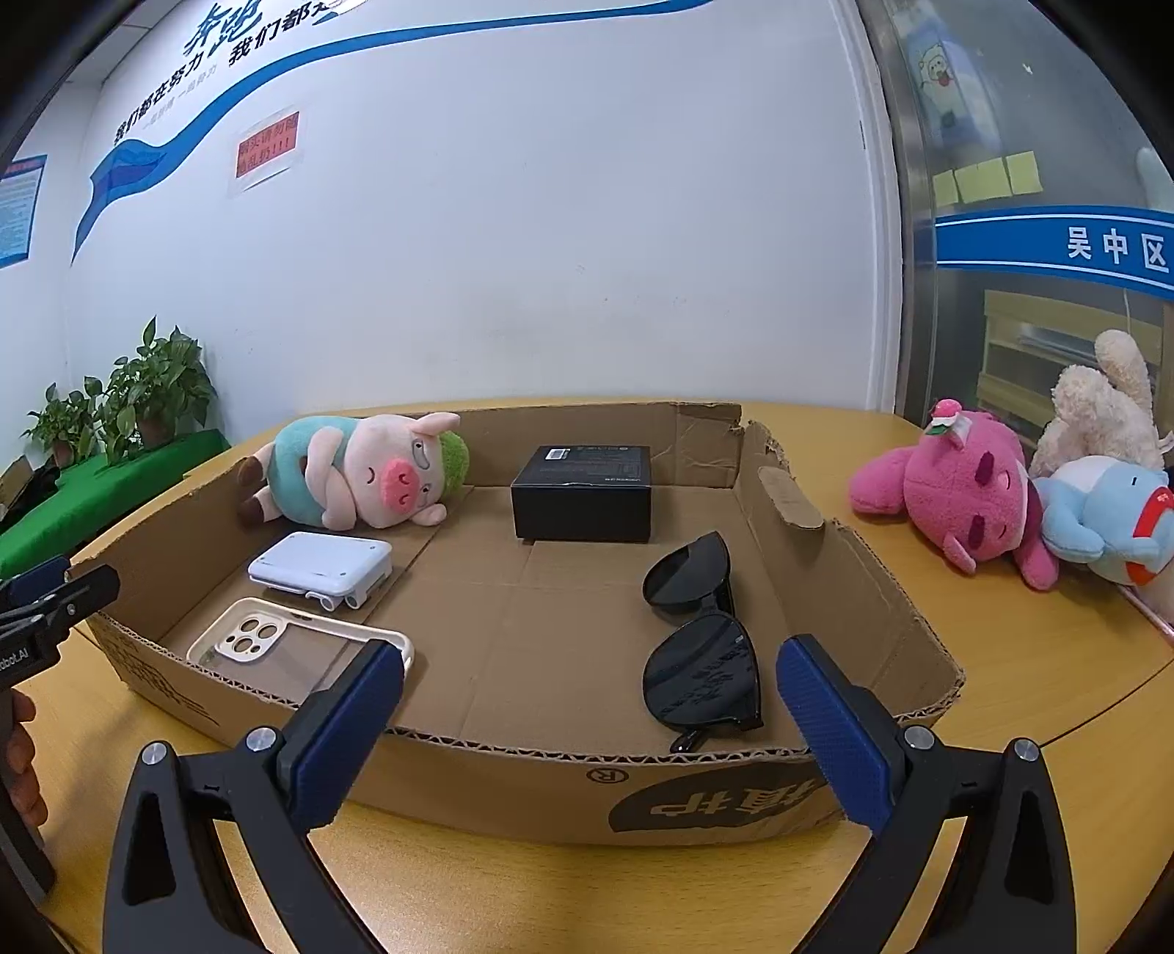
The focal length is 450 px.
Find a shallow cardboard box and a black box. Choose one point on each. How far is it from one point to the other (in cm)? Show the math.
Shallow cardboard box: pixel (514, 778), depth ≈ 10.2 cm
Black box: pixel (584, 496), depth ≈ 31.6 cm
Gap in the image plane ≈ 8.1 cm
Depth gap = 31.6 − 10.2 = 21.4 cm
Distance = √(gap in the image plane² + depth gap²) = √(8.1² + 21.4²) = 22.9 cm
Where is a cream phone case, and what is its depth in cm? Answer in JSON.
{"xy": [250, 643], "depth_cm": 21.5}
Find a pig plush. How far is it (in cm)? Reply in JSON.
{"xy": [360, 470], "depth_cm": 32.2}
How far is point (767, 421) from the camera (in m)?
0.668
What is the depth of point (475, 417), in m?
0.420
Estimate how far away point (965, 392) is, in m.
0.588
